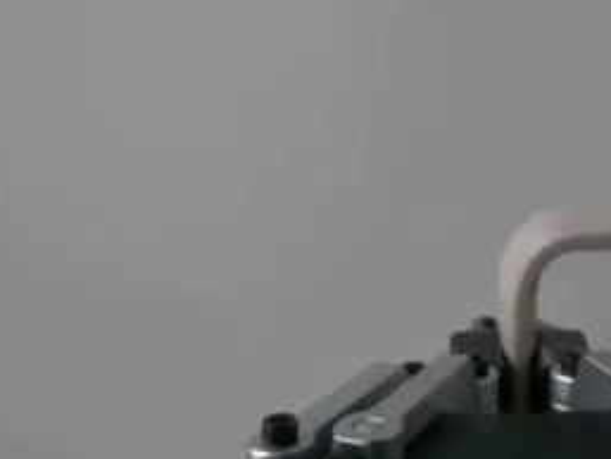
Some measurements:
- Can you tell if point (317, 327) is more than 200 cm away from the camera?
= no
